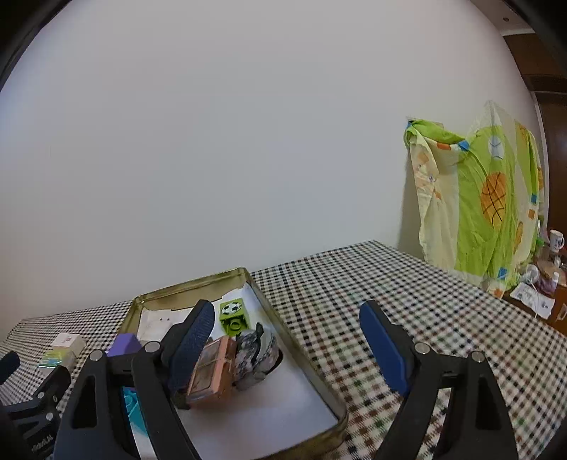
Could you figure out which of the surface at (296, 235) and the surface at (217, 376) is farther away?
=> The surface at (296, 235)
how far away is the surface at (217, 376) from the tin at (304, 357)
=> 7.2 centimeters
Quick one: depth of the tin at (304, 357)?
=> 15.6 centimeters
Out of the surface at (281, 264) and the surface at (266, 365), which is closer in?
=> The surface at (266, 365)
Is the separation between the surface at (306, 226) and the camera under 88 centimeters? Reply YES or NO.
=> YES
The surface at (281, 264) is how far from the surface at (299, 276)?
=> 7.4 centimeters
For this image, determine the depth of the surface at (299, 276).
=> 39.6 centimeters
depth of the surface at (291, 165)
=> 41.6 centimeters
